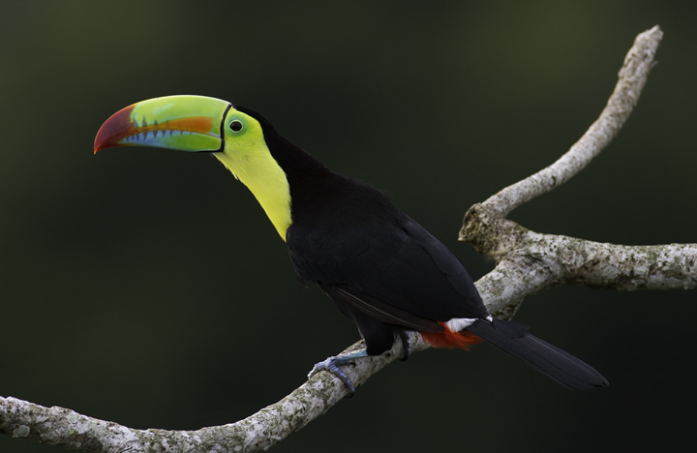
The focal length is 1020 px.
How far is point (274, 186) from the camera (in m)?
0.93
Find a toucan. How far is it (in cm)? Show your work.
Pixel: (342, 239)
Edges: (136, 104), (601, 386)
Size in the image = √((601 − 136)² + (386 − 104)²) = 544 px
Physical size ≈ 49.0 cm
Depth = focal length × physical size / size in the image = 1020 × 49.0 / 544 = 91.9 cm
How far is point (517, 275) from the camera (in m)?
0.97
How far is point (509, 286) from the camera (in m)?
0.96
